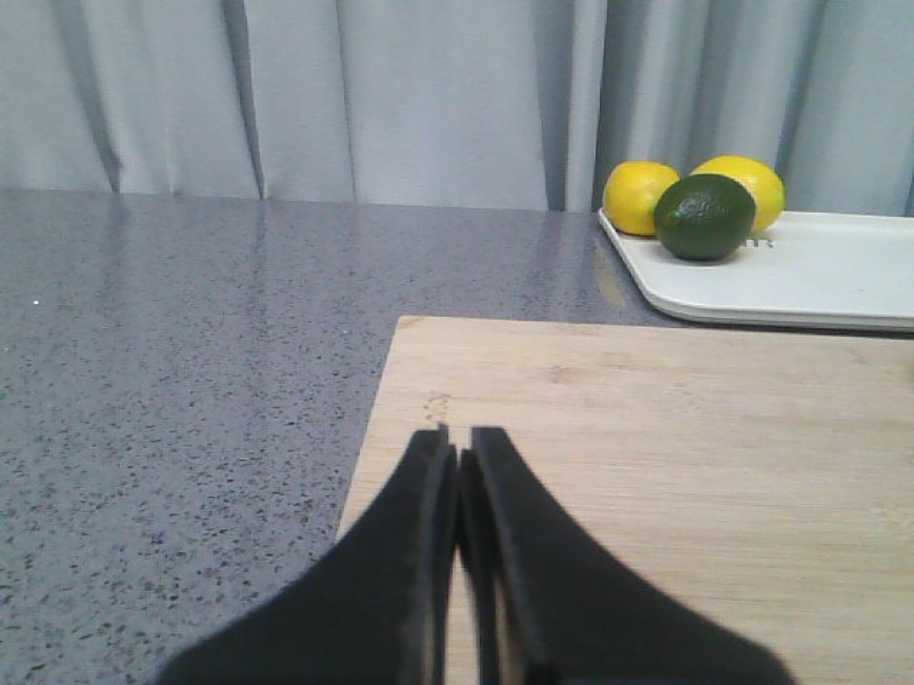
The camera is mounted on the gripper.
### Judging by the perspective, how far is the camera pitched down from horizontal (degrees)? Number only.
24

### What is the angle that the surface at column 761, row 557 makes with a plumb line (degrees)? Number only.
89

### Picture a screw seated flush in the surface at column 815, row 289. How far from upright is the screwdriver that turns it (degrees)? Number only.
1

